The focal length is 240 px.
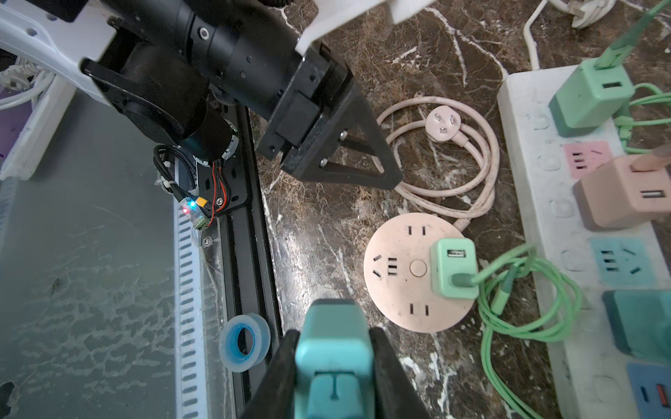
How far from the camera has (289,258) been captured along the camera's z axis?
27.6 centimetres

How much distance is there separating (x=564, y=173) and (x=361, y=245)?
0.197 metres

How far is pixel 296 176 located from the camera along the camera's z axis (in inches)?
6.28

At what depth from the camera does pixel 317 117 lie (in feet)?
0.466

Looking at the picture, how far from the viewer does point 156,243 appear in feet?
1.054

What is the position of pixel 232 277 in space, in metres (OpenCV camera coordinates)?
(-0.124, 0.080, 0.284)

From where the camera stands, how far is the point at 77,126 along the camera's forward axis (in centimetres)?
44.3

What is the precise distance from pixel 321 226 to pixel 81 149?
477mm

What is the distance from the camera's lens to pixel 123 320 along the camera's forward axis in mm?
296

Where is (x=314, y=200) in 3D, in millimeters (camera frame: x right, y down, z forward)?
(-26, -7, 292)

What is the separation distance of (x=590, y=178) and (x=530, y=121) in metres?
0.075

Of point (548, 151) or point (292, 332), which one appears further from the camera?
point (548, 151)

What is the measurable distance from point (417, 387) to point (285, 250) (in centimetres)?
18.3

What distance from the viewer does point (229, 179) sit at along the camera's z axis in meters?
0.318

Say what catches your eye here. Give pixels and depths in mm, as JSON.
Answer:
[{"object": "teal charger plug", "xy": [332, 362], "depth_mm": 74}, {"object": "round pink socket hub", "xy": [399, 293], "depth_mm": 213}]

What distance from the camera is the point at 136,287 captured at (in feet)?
1.005

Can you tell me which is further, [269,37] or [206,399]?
[206,399]
